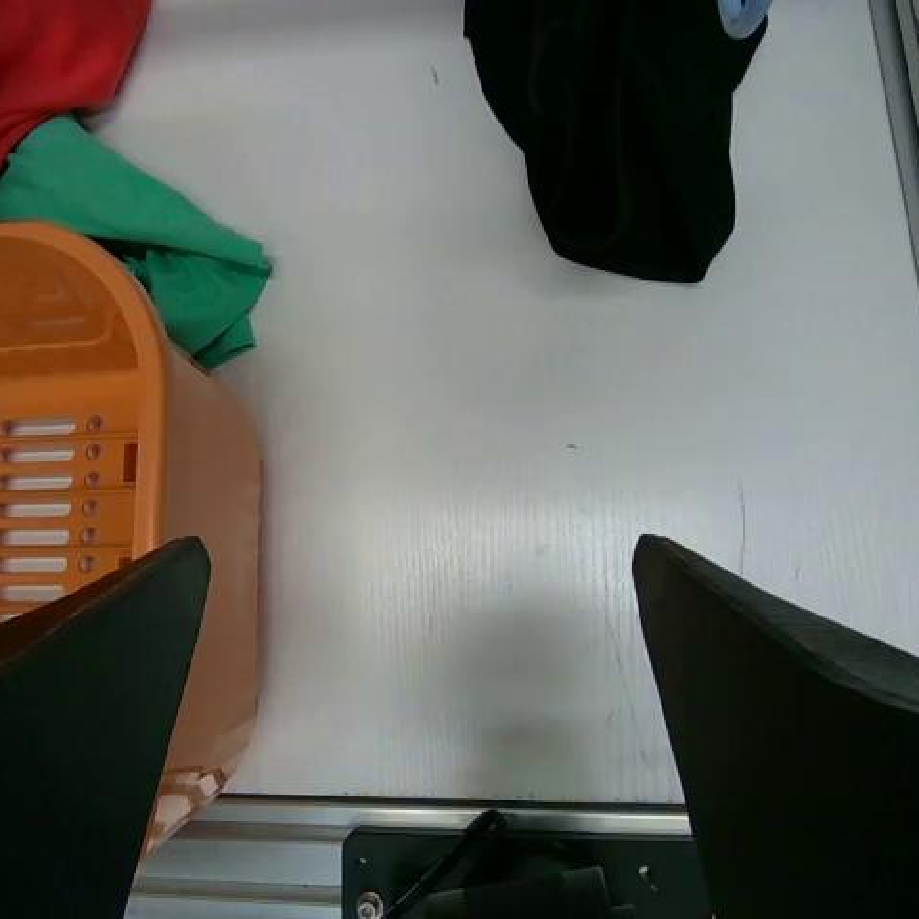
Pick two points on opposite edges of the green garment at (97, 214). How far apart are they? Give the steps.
Physical size ≈ 16.3 cm
Edges: (8, 157), (247, 312)
Size in the image = √((247 − 8)² + (312 − 157)²) = 285 px
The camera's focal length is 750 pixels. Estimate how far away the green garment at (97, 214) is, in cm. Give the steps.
Distance = focal length × physical size ÷ size in the image = 750 × 16.3 ÷ 285 = 42.9 cm
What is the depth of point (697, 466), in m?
0.392
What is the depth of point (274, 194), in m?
0.454
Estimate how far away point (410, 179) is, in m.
0.443
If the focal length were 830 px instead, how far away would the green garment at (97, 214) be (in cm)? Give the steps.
Distance = focal length × physical size ÷ size in the image = 830 × 16.3 ÷ 285 = 47.5 cm
